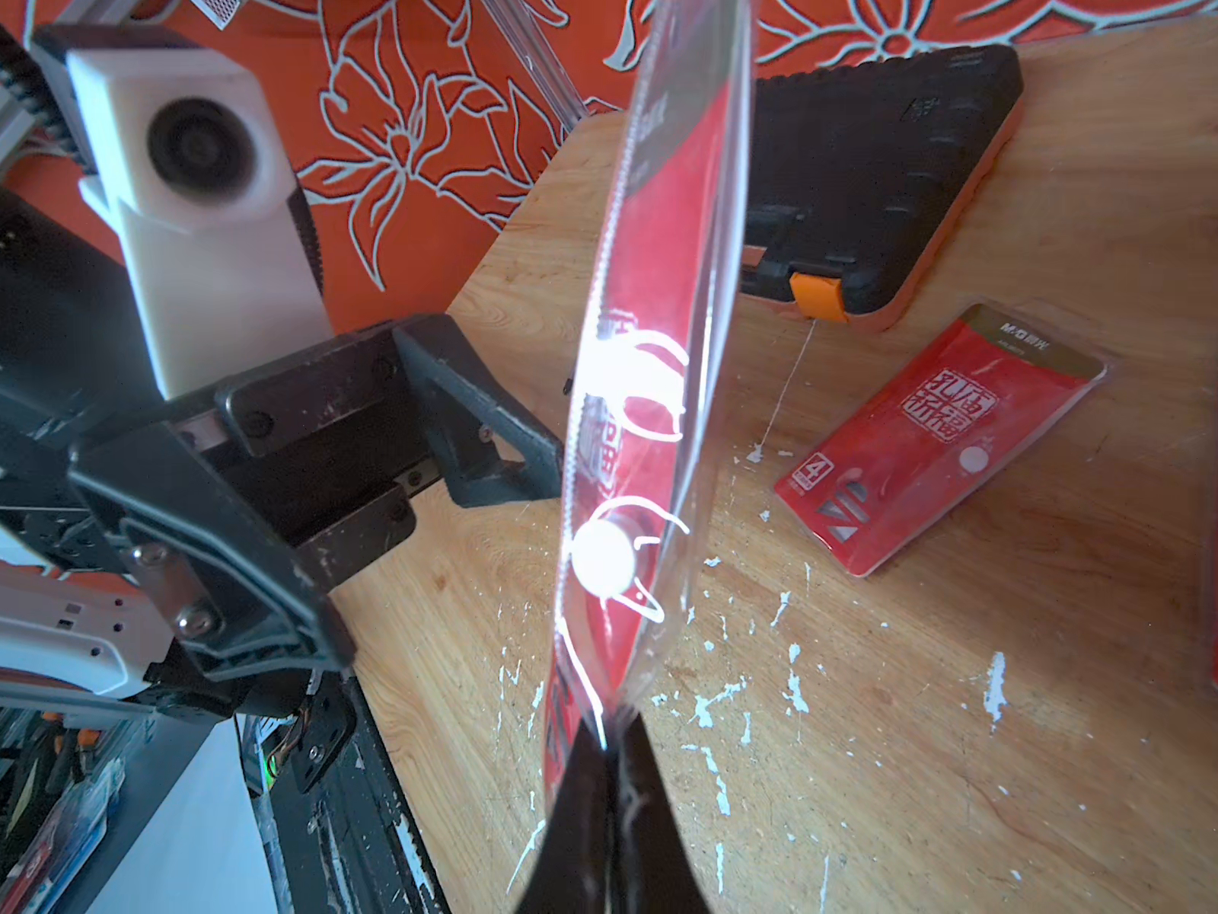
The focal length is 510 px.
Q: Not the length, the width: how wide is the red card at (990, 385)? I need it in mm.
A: 75
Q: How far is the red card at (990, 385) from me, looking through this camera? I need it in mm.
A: 287
